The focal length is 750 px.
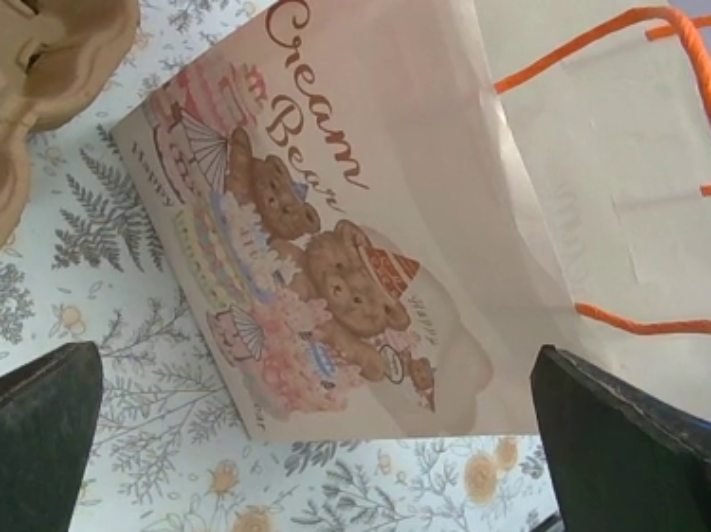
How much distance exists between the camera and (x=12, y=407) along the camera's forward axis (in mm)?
106

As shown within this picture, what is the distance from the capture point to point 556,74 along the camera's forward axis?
1.149ft

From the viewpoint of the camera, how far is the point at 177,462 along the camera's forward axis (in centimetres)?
42.4

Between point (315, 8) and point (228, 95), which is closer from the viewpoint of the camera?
point (315, 8)

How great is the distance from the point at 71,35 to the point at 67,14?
1.1 cm

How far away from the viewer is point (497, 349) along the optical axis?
292 millimetres

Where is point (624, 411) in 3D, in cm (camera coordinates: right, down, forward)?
(3.8, 2.1, 10.7)

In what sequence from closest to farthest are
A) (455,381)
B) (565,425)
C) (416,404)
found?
(565,425) → (455,381) → (416,404)

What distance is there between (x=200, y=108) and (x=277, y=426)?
18.9cm

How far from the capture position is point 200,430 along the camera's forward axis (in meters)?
0.437

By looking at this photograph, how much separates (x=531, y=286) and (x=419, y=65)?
0.275ft

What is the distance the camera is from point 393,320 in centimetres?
33.4

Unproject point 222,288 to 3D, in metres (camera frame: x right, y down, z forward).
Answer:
(-0.074, 0.013, 0.414)

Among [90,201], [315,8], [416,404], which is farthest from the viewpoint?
[90,201]

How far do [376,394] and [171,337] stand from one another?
14.0cm

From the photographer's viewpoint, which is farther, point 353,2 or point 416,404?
point 416,404

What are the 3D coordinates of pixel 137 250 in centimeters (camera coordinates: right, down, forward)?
(-12.7, -0.9, 43.0)

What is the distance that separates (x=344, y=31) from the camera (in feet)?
0.895

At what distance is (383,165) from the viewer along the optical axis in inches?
11.21

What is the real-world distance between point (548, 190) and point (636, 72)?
0.065 meters

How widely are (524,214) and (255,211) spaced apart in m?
0.160

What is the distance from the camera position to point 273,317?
0.393 metres
